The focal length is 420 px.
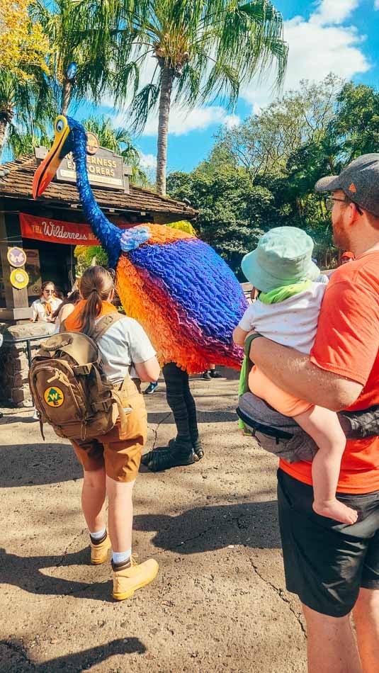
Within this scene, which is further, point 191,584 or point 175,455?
point 175,455

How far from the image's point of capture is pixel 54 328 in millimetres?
5535

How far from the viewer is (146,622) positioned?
71.6 inches

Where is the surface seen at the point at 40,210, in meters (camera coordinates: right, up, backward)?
(-2.71, 2.31, -7.62)

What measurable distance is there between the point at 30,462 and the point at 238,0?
11826mm

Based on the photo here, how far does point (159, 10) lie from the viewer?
988 centimetres

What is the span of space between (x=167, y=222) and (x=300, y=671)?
8664 mm

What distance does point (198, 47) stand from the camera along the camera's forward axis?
1088cm

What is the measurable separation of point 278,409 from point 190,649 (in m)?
1.21

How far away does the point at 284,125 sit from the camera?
24.8 m

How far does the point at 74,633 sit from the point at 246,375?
4.61ft

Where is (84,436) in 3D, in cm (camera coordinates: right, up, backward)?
(-45, -43, -179)

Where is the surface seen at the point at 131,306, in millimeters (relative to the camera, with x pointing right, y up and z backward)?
(-398, 206, -2859)

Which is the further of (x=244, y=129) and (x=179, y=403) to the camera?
(x=244, y=129)

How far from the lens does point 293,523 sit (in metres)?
1.20

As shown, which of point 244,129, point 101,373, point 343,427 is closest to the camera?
point 343,427

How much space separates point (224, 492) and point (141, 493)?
0.58 m

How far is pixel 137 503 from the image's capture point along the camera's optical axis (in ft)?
9.15

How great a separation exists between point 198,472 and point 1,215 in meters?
4.85

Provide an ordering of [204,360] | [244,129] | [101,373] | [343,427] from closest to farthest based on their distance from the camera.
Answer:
[343,427] → [101,373] → [204,360] → [244,129]

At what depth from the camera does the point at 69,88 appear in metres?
13.4

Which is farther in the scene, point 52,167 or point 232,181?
point 232,181

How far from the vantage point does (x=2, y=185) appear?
228 inches
